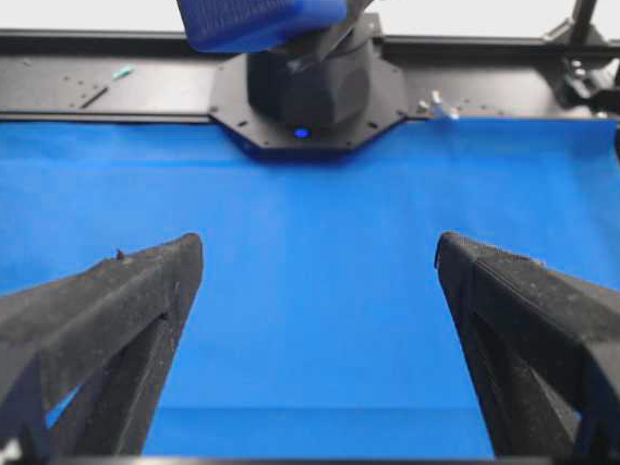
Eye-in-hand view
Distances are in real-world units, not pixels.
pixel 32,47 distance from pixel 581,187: 62 cm
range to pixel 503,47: 80 cm
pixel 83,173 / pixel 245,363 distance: 26 cm
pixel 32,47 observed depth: 80 cm
